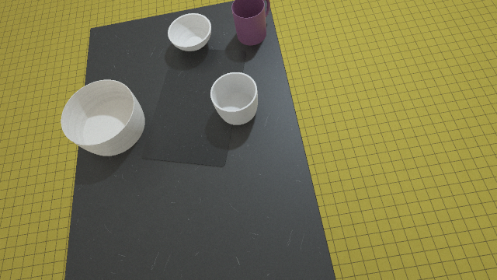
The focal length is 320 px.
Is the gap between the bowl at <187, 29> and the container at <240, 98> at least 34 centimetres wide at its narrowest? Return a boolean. false
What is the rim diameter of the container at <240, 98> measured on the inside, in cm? 11
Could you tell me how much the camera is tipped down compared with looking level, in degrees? 64
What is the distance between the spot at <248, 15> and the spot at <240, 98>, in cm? 29
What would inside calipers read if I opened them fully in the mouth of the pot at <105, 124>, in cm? 19
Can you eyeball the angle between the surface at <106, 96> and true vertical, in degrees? 8
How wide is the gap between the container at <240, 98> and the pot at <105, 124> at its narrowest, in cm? 20
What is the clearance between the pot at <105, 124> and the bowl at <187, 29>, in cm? 19
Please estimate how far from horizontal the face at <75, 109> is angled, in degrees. 87
